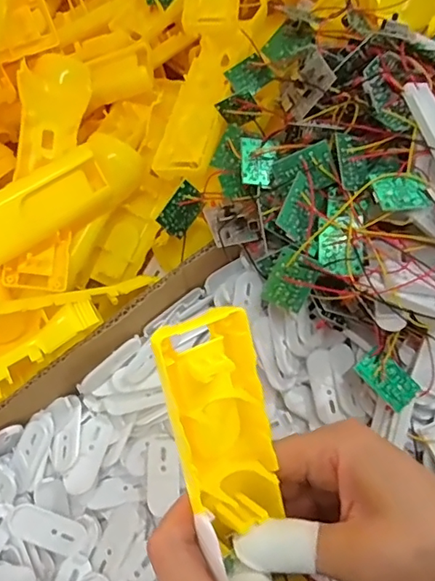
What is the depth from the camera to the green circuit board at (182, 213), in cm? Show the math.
Edges: (196, 188), (165, 232)
True size parallel to the image plane ≈ 3.7 cm
Size in pixels = √((196 − 165)² + (232 − 188)²) = 54 px
Focal length ≈ 510 px
Depth = focal length × true size ÷ size in pixels = 510 × 3.7 ÷ 54 = 34.9 cm
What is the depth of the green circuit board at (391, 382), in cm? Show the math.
Edges: (364, 355), (410, 402)
True size parallel to the image plane ≈ 4.0 cm
Size in pixels = √((410 − 364)² + (402 − 355)²) = 66 px
Depth = focal length × true size ÷ size in pixels = 510 × 4.0 ÷ 66 = 30.9 cm
